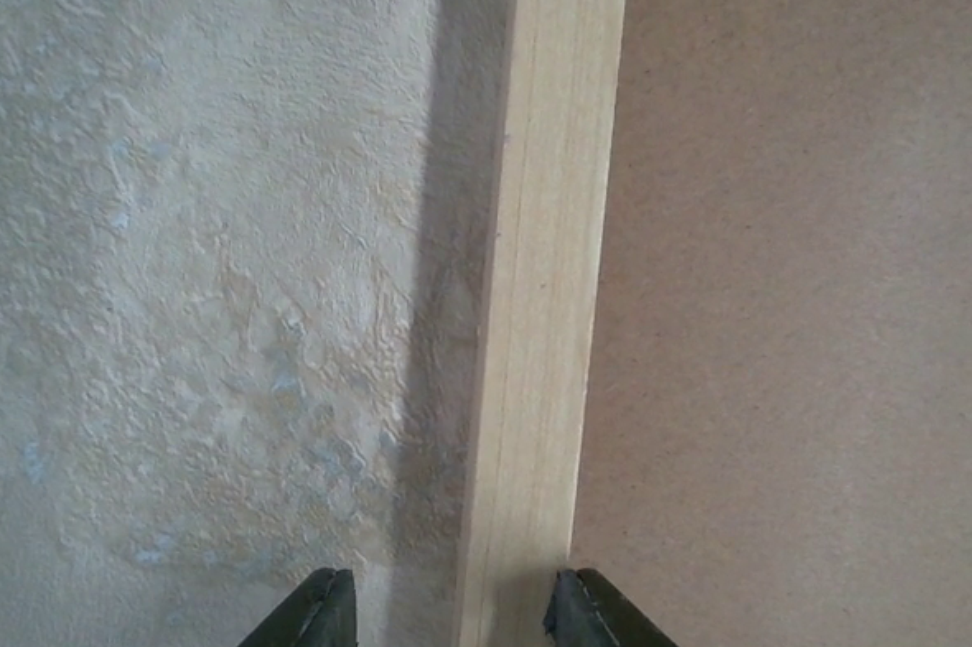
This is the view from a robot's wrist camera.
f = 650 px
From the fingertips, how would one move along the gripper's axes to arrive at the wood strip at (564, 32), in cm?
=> 1.6cm to the right, 7.7cm up and 3.6cm forward, gripper frame.
